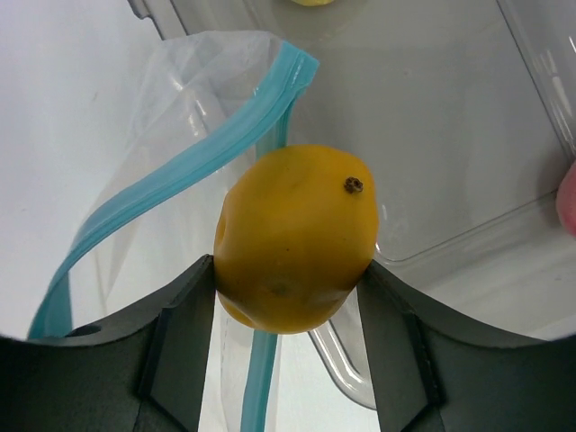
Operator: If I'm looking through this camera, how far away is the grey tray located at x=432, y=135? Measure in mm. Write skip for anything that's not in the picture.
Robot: 296
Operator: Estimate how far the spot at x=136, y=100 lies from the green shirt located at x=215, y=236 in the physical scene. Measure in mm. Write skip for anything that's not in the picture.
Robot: skip
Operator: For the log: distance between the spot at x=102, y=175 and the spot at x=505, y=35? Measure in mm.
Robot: 369
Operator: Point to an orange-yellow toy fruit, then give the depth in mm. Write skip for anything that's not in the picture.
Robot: x=292, y=225, 110 millimeters
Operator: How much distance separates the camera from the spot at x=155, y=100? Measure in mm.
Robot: 314
